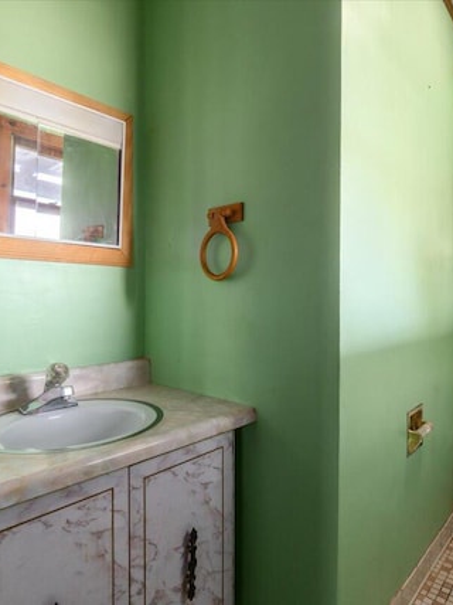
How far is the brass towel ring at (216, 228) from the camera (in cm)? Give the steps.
Edge pixels: (227, 204), (217, 281)
True size: about 25.6 cm
Size in the image = sqrt((227 - 217)^2 + (281 - 204)^2) = 78 px
Focal length: about 390 px
Distance = focal length * true size / size in the image = 390 * 25.6 / 78 = 128.0 cm
